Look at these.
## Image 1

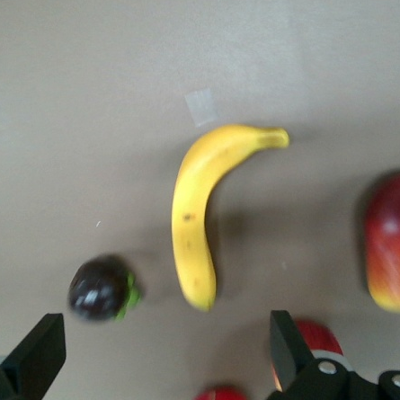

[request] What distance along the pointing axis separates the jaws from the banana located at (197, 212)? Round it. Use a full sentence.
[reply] For the fingertips to be even with the banana located at (197, 212), the arm must advance 15 cm.
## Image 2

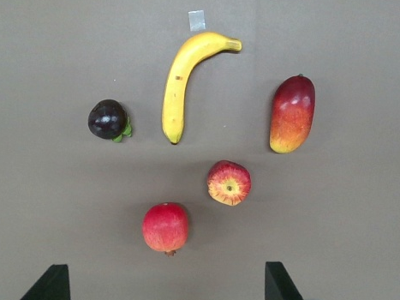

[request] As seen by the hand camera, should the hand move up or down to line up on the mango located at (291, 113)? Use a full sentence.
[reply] In the wrist camera image, pointing straight at the mango located at (291, 113) requires the gripper to move up.
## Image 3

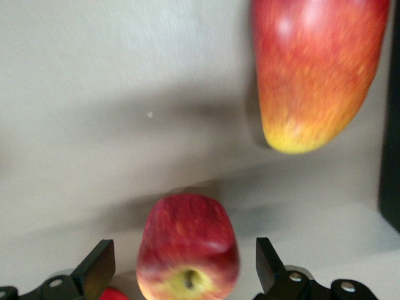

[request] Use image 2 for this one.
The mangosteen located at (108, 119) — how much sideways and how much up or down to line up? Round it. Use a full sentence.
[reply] The planar move that aligns the end effector with the mangosteen located at (108, 119) is 11 cm left and 7 cm up.
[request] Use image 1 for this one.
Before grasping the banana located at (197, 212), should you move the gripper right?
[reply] yes
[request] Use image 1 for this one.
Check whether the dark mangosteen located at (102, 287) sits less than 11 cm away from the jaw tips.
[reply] no
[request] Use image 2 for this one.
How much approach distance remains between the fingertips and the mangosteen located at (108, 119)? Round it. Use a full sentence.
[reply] Projected onto the approach axis, the distance from the fingertips to the mangosteen located at (108, 119) comes to 35 cm.
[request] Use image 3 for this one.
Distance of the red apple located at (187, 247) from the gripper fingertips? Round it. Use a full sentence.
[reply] The separation between the fingertips and the red apple located at (187, 247) measures 3 cm.
